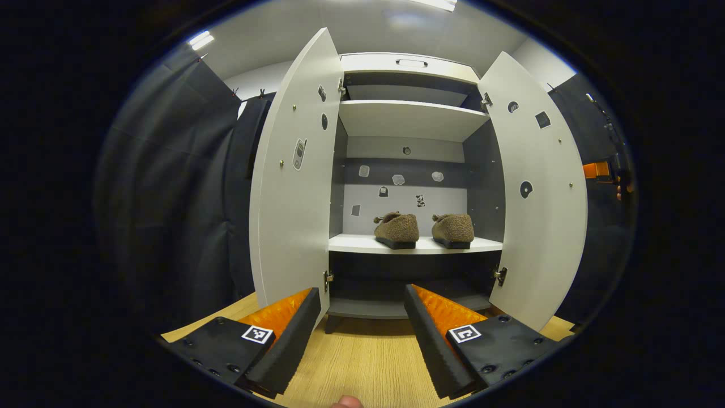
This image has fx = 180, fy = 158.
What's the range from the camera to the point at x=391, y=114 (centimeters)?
52.1
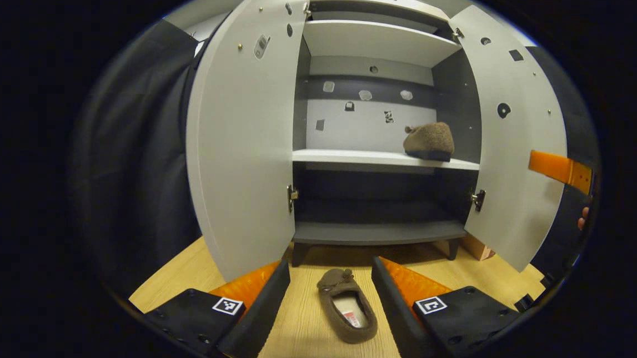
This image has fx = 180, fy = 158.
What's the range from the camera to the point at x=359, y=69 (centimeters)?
54.0
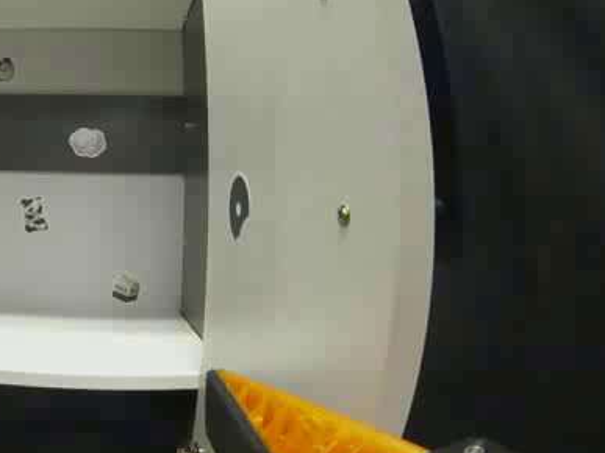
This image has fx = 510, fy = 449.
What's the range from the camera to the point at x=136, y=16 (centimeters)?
60.9
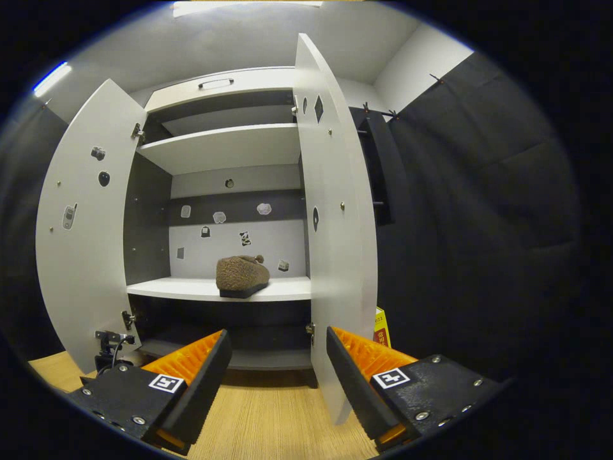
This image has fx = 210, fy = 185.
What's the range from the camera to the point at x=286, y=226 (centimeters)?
73.2
